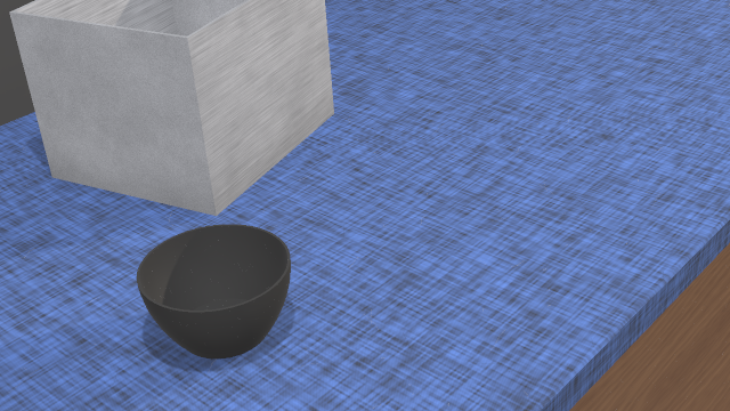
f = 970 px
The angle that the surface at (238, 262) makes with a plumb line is 21°.
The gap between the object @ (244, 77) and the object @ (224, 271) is 103 millimetres.
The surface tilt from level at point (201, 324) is 81°.
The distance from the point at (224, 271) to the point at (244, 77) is 184 millimetres.
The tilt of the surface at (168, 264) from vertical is 13°.
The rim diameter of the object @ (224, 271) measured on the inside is 97 millimetres.
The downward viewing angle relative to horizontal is 31°.
